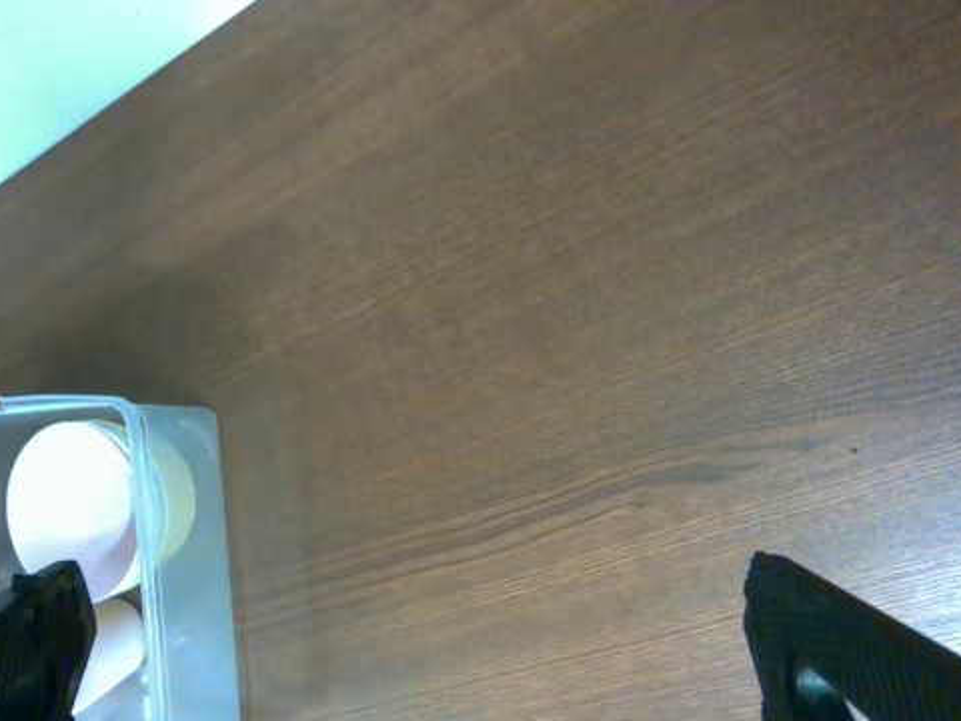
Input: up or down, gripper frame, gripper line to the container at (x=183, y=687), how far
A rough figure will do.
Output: Down 289mm
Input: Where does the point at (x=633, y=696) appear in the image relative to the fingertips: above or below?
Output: Below
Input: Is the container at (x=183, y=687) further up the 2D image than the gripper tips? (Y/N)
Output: N
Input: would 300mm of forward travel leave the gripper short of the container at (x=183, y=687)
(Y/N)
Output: N
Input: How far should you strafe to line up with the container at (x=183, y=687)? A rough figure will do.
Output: Left 140mm
